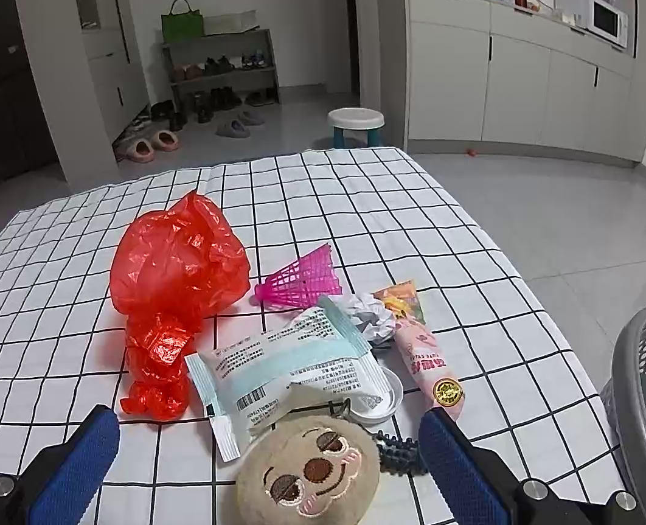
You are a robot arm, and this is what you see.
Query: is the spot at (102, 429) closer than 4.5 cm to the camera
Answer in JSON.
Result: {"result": false}
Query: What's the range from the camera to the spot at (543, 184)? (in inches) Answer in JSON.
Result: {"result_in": 61}
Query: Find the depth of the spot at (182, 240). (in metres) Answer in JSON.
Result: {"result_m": 0.22}
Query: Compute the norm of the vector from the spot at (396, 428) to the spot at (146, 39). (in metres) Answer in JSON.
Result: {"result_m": 3.09}
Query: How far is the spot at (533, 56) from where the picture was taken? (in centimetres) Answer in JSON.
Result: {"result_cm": 144}
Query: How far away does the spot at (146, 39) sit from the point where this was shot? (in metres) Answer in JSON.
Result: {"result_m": 2.28}
